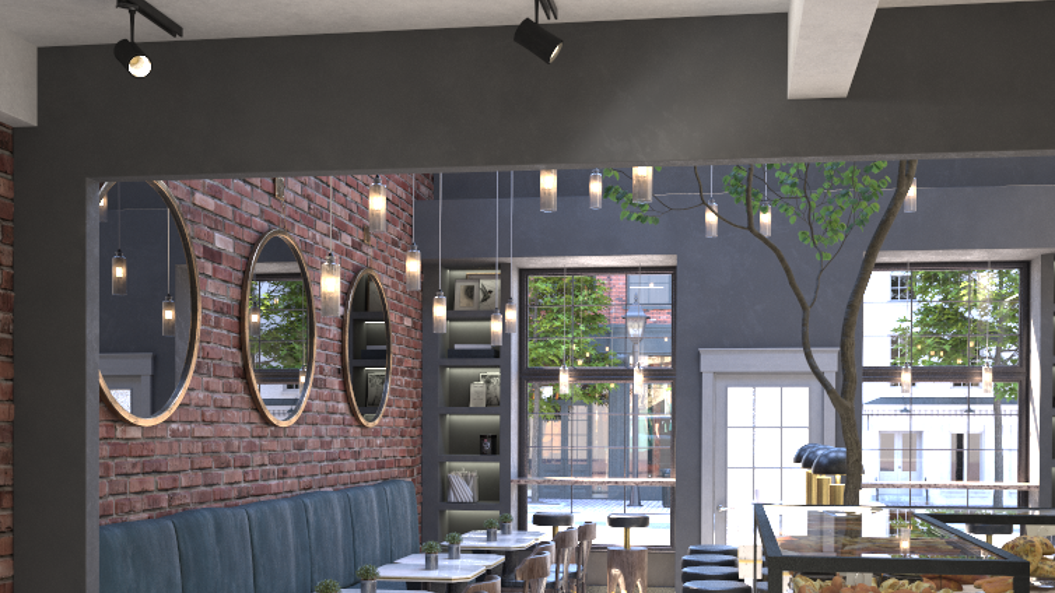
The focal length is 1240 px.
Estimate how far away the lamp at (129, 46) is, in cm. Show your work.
Opposite edges: (125, 8), (144, 77)
Real size: about 23.7 cm
Apparent size = sqrt((144 - 125)^2 + (77 - 8)^2) = 72 px
Distance from the camera = focal length * real size / apparent size = 1240 * 23.7 / 72 = 408.2 cm
